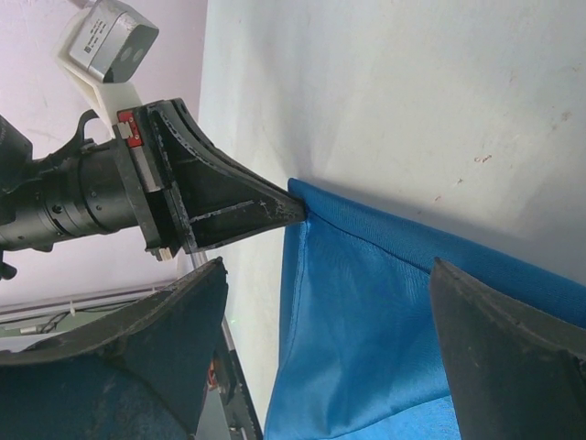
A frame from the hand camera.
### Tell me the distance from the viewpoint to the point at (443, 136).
17cm

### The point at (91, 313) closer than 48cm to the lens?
No

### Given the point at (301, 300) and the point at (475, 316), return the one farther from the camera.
The point at (301, 300)

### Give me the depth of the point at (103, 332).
9cm

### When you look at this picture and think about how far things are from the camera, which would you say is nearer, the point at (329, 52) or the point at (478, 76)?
The point at (478, 76)

